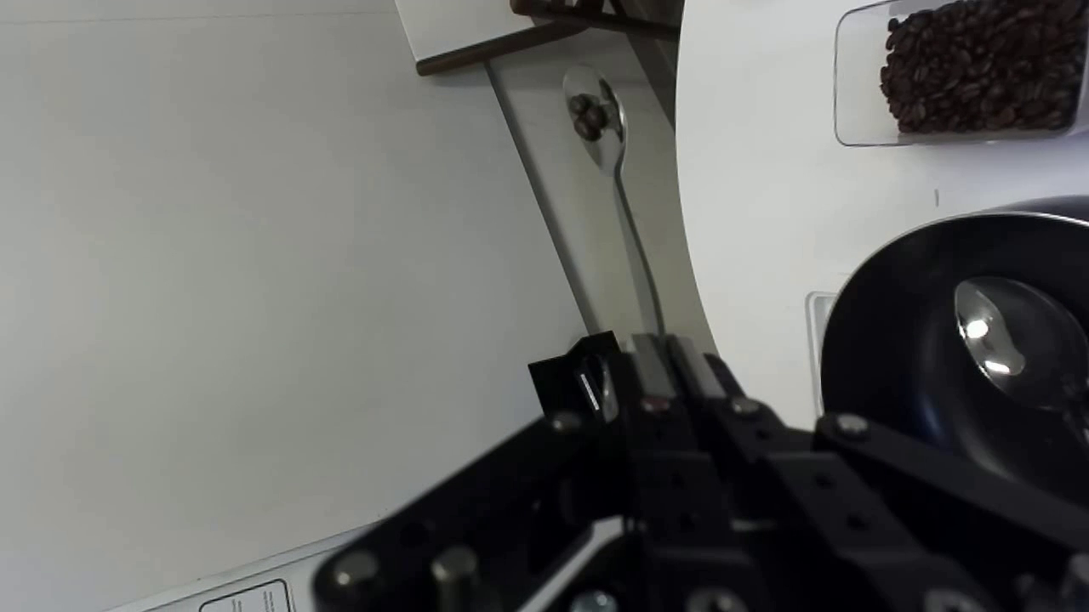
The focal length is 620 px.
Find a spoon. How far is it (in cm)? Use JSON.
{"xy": [1023, 334], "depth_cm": 41.0}
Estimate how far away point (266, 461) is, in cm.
114.6
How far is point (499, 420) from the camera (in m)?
1.34
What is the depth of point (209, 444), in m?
1.12
